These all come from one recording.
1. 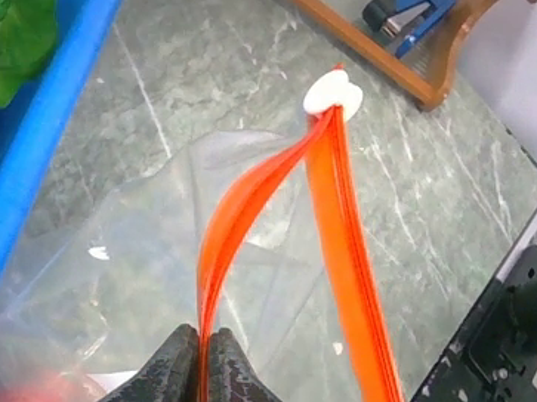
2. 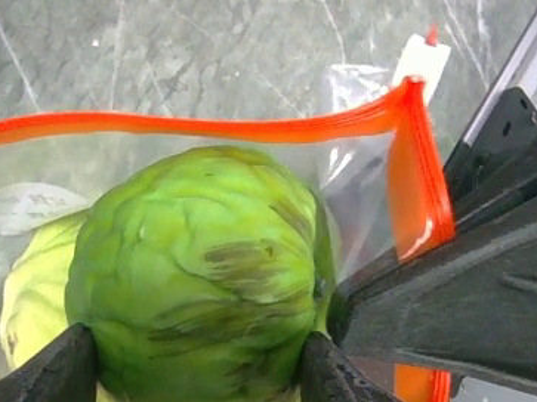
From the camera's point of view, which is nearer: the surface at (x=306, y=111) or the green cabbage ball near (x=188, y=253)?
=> The closer one is the green cabbage ball near (x=188, y=253).
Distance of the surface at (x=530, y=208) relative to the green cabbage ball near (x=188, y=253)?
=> 2.7 inches
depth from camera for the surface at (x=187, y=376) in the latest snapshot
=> That's 4.9 inches.
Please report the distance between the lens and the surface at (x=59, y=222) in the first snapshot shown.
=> Close to 16.3 inches.
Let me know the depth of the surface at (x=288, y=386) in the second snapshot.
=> Close to 5.3 inches.
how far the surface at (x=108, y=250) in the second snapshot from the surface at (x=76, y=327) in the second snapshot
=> Roughly 0.7 inches.
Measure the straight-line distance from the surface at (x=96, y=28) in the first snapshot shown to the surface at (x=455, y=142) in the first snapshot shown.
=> The distance is about 18.7 inches.
